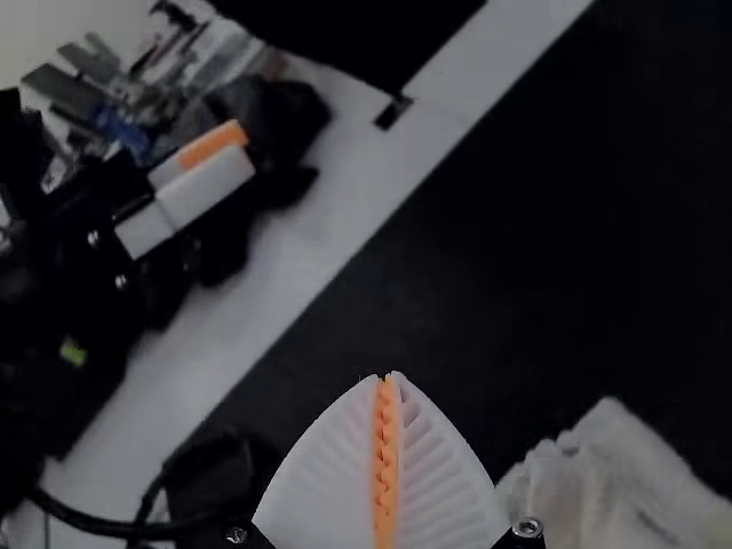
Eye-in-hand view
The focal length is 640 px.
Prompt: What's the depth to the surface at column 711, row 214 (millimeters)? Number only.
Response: 312

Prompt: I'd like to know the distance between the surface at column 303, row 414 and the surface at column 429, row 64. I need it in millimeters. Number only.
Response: 404

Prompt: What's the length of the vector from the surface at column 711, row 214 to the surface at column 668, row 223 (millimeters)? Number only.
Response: 30

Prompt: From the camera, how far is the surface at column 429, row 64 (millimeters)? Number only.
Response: 660

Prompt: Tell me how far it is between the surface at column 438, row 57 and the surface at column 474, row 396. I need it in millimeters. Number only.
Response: 421

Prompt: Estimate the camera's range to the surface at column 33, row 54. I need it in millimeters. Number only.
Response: 1798

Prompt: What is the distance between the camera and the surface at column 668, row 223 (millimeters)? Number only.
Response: 333

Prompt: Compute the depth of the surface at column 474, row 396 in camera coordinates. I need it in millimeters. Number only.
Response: 378

